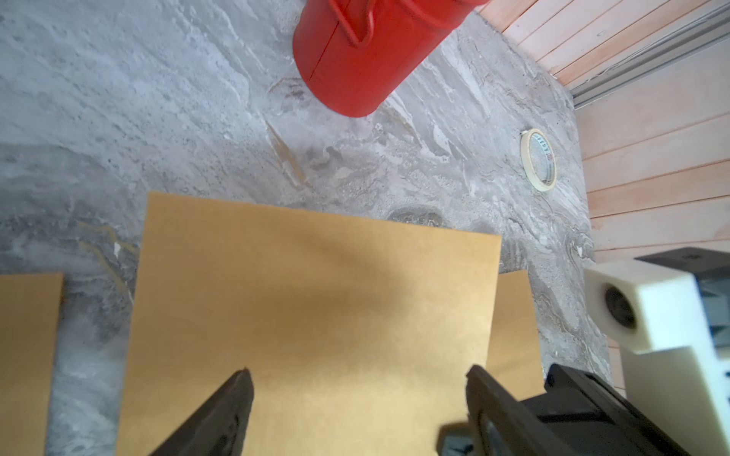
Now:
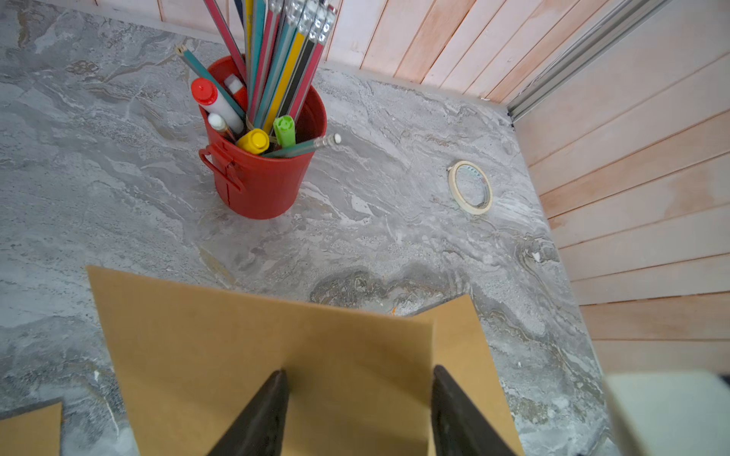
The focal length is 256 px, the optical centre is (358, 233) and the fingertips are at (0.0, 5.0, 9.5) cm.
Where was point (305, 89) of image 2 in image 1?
out of view
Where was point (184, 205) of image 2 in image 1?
[253, 60]
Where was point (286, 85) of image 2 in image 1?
out of view
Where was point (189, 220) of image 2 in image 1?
[257, 82]
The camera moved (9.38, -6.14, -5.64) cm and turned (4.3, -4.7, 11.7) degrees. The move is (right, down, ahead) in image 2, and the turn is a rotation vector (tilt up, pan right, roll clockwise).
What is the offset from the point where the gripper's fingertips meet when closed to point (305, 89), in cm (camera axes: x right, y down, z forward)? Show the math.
In image 1: out of view, so can't triangulate
Depth by eye: about 19.7 cm
Right of the camera: about -4.1 cm
Down from the camera: about -10.3 cm
Offset = (right, down, depth) - fingertips = (-4.1, -10.3, 19.7) - (0.0, 5.0, 9.5) = (-4.1, -15.3, 10.2) cm
Would closing now pinch that exact spot? no
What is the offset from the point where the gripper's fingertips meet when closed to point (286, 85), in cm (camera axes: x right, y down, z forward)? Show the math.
In image 1: out of view, so can't triangulate
Depth by eye: about 18.7 cm
Right of the camera: about -5.3 cm
Down from the camera: about -10.1 cm
Offset = (right, down, depth) - fingertips = (-5.3, -10.1, 18.7) - (0.0, 5.0, 9.5) = (-5.3, -15.1, 9.2) cm
Would closing now pinch that exact spot? no
